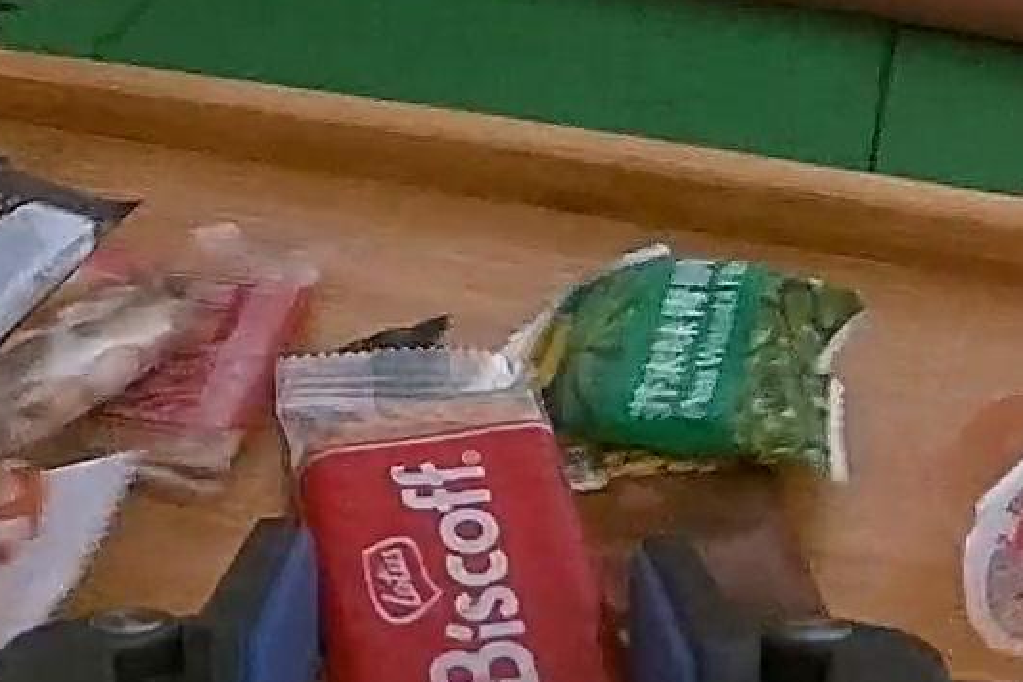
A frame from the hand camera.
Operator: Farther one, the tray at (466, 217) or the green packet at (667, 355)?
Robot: tray
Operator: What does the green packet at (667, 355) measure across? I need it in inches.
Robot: 2.4
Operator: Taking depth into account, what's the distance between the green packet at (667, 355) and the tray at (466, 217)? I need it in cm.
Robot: 8.3
